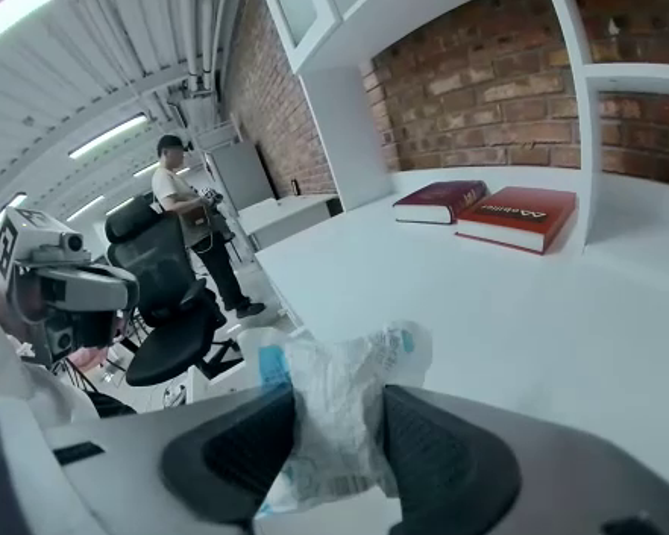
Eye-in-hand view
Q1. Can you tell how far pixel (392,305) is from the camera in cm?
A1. about 30.0 centimeters

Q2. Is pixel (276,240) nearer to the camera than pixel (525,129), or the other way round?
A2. pixel (525,129)

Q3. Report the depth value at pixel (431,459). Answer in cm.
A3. about 6.3 centimeters

